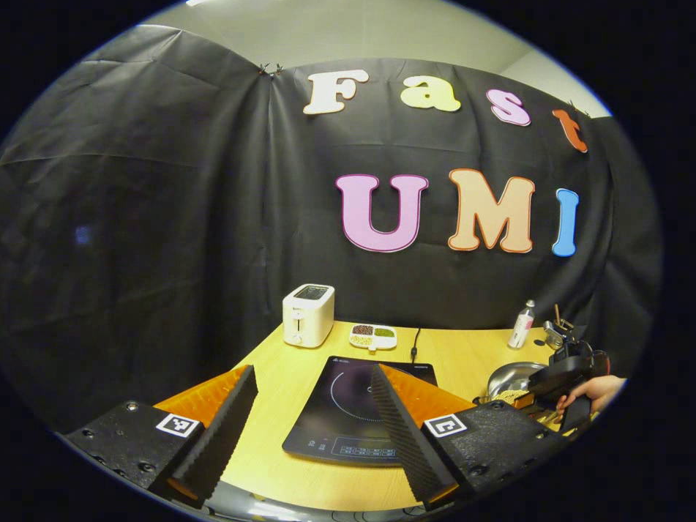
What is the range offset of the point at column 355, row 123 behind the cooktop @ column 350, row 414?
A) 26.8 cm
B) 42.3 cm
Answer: B) 42.3 cm
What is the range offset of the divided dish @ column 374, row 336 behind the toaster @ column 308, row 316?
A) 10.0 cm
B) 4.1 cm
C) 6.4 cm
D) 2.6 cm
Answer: A) 10.0 cm
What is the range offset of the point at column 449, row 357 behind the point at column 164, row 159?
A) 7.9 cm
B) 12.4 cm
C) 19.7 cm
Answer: C) 19.7 cm
